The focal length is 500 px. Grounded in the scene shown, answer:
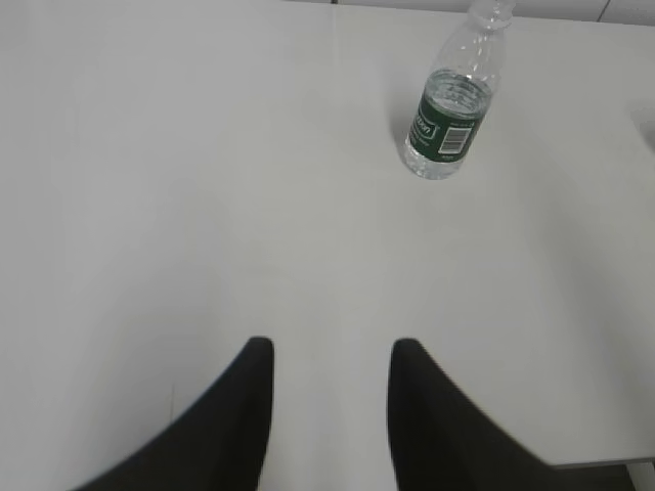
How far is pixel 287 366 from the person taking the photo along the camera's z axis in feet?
1.136

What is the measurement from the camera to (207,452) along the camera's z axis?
73mm

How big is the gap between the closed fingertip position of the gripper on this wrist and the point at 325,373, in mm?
236

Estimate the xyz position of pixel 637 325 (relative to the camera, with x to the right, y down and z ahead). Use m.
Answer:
(0.245, 0.078, 0.403)

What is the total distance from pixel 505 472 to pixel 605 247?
17.42 inches

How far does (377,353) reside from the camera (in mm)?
360

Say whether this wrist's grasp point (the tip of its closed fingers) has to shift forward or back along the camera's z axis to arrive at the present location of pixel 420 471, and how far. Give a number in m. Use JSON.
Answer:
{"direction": "back", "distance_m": 0.030}

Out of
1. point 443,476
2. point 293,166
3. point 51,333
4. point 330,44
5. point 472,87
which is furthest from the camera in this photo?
point 330,44

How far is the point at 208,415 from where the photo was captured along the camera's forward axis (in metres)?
0.083

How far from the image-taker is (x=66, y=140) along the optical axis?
17.85 inches

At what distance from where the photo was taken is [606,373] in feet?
1.222

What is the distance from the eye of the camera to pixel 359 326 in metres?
0.372

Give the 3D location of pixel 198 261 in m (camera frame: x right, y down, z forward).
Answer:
(-0.100, 0.026, 0.391)

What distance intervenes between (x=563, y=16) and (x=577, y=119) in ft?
0.871

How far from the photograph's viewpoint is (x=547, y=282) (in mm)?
418

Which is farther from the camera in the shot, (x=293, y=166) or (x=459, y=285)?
(x=293, y=166)

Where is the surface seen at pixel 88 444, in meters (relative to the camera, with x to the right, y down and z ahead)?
(-0.142, 0.128, 0.301)

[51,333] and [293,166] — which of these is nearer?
[51,333]

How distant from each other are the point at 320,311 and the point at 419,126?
191mm

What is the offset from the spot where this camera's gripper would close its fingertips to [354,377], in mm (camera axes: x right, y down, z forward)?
(16, 71, 226)

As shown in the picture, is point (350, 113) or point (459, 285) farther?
point (350, 113)

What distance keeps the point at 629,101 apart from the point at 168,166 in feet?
1.752

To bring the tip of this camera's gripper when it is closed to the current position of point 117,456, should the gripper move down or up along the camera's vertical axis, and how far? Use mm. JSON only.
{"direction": "down", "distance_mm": 103}

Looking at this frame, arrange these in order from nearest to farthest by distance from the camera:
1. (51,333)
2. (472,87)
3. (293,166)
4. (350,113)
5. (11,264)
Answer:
(51,333) < (11,264) < (472,87) < (293,166) < (350,113)

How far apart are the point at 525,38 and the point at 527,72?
0.082 meters

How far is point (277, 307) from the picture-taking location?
0.374 m

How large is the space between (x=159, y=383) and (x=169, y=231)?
12.5cm
